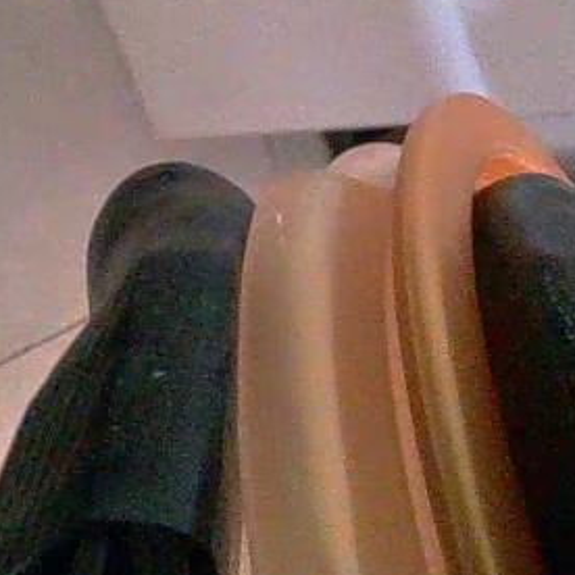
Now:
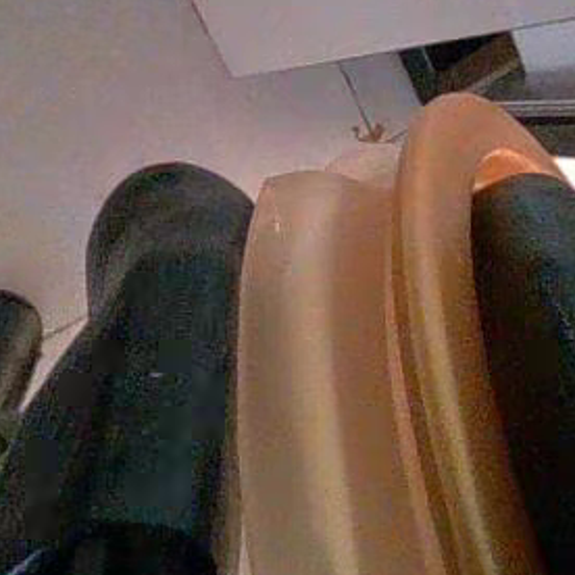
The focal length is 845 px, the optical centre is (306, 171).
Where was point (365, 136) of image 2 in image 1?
hidden
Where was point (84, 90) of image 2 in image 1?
[8, 139]
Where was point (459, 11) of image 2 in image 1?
[398, 97]
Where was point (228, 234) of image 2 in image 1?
on the gripper
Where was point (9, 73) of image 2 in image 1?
out of view
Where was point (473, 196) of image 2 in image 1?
on the gripper
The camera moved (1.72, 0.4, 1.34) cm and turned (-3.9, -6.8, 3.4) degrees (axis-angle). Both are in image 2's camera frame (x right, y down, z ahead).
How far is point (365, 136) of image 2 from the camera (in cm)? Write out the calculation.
In image 1: hidden, so can't triangulate
Estimated depth ~ 68.2 cm
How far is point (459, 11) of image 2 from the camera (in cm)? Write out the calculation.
In image 1: (398, 97)
Lens distortion: small
Without the rotation = (398, 97) rotated by (3.9, 6.8, -3.4) degrees = (496, 28)
Disparity in x = 496 - 459 = 37 px
Pixels from centre = 496 - 306 = 190 px
Depth = (focal length * move right - pixels from centre * move ahead) / disparity = (845 * 1.72 - 190 * 1.34) / 37 = (1453.4 - 254.6) / 37 = 1198.8 / 37 = 32.4 cm
